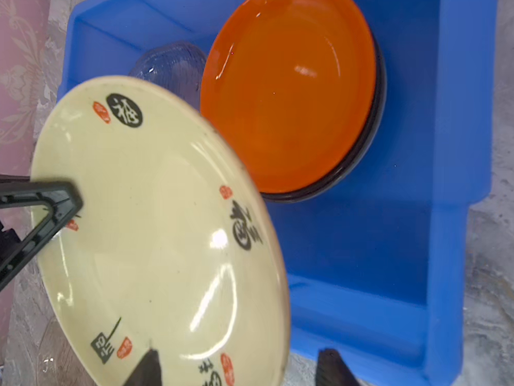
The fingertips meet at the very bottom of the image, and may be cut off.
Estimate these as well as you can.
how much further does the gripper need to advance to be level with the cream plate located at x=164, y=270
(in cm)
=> Approx. 7.0 centimeters.
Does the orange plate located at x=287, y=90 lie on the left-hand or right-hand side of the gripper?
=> Right.
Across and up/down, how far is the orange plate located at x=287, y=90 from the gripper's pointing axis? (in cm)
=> Right: 4.0 centimeters / up: 2.0 centimeters.
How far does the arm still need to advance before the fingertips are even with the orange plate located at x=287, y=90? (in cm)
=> Approx. 21.0 centimeters.
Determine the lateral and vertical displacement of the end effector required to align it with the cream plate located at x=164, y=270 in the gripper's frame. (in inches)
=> Left: 1.4 inches / down: 1.1 inches.
